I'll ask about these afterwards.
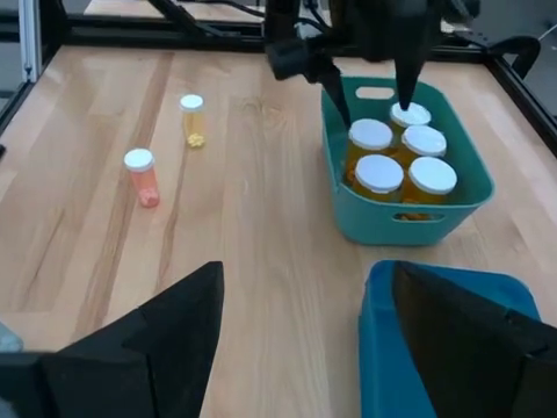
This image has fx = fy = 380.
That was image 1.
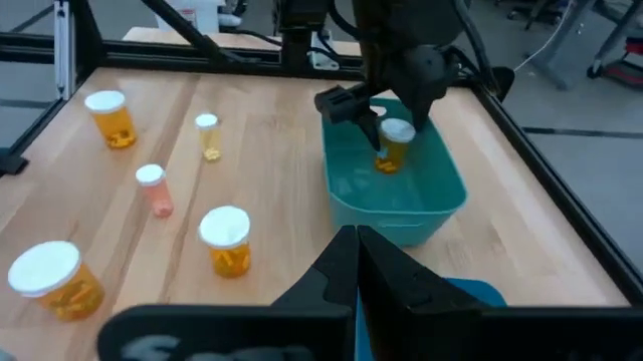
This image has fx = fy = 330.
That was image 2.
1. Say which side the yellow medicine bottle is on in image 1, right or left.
left
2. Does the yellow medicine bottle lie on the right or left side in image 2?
left
